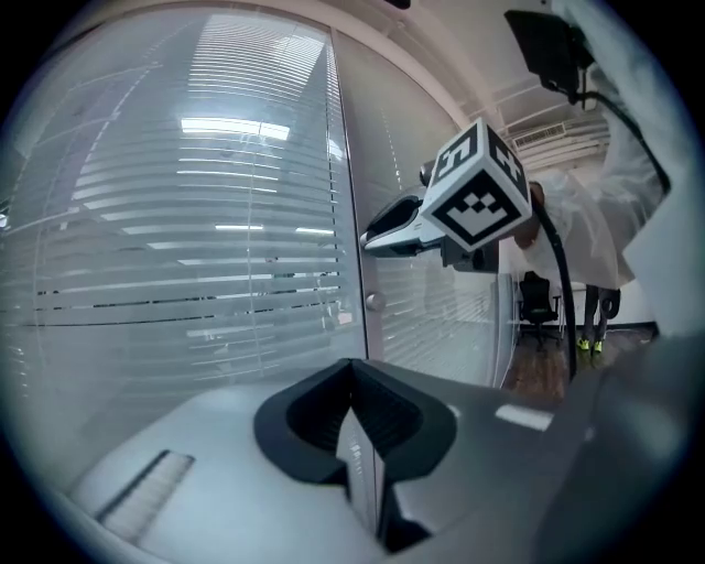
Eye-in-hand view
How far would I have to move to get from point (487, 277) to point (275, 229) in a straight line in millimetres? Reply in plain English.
About 897 mm.
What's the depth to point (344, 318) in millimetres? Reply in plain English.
Somewhere near 236 mm.
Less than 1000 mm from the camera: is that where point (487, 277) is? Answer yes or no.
yes
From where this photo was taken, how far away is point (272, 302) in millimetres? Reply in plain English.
Looks like 185 mm.
